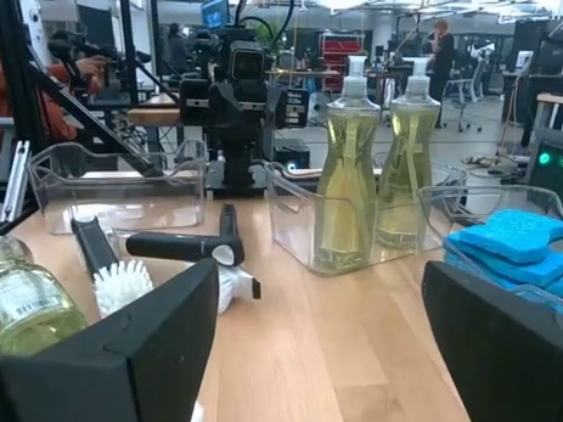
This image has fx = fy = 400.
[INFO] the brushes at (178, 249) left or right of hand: Left.
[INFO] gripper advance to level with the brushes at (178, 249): 32 cm.
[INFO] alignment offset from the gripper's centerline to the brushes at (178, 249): Left: 13 cm; down: 14 cm.
